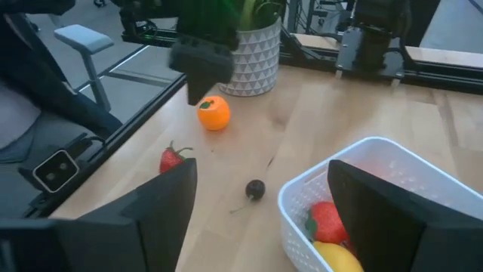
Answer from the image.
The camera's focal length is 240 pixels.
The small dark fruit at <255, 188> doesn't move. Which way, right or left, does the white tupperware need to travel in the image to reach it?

left

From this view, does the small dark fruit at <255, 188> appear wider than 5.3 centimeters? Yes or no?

no

